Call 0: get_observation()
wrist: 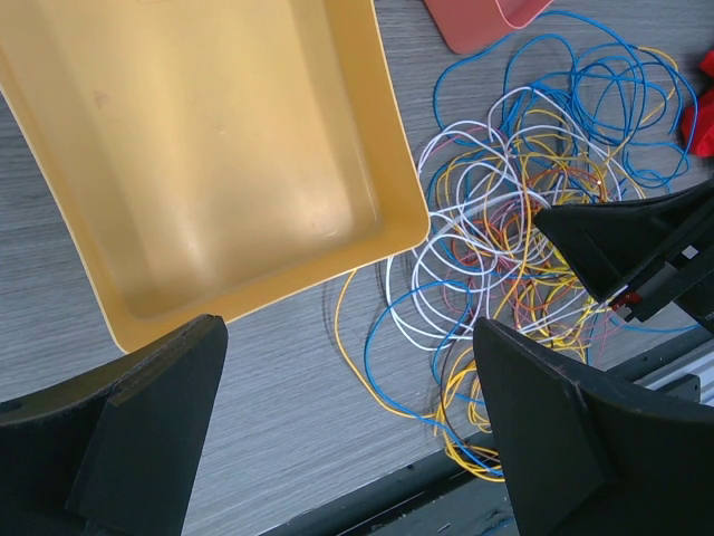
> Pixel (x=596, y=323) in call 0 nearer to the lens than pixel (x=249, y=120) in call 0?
no
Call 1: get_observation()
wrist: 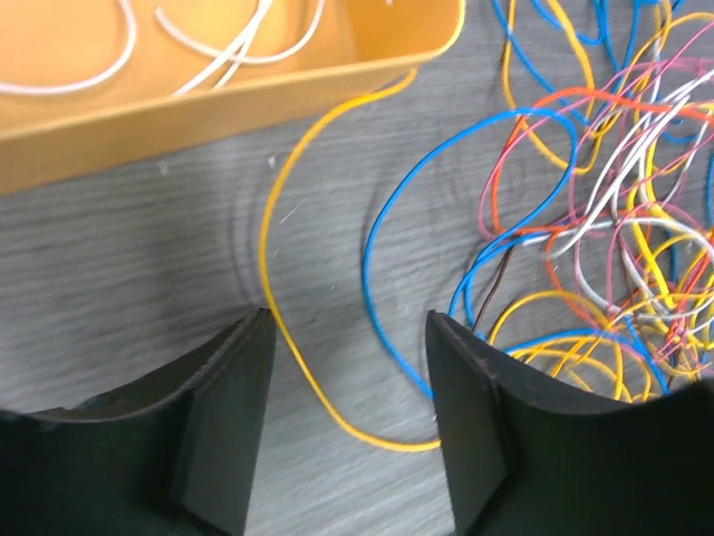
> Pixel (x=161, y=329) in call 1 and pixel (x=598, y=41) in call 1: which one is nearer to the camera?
I'd say pixel (x=161, y=329) in call 1.
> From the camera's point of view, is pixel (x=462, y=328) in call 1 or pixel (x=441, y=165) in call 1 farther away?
Looks like pixel (x=441, y=165) in call 1.
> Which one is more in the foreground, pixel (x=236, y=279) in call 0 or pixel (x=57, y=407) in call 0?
Pixel (x=57, y=407) in call 0 is the nearer one.
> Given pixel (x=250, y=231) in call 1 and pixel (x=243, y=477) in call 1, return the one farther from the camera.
The farther one is pixel (x=250, y=231) in call 1.
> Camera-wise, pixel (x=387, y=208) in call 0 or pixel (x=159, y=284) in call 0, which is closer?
The closer one is pixel (x=159, y=284) in call 0.
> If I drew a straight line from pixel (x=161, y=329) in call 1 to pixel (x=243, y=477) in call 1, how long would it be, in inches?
About 2 inches apart.
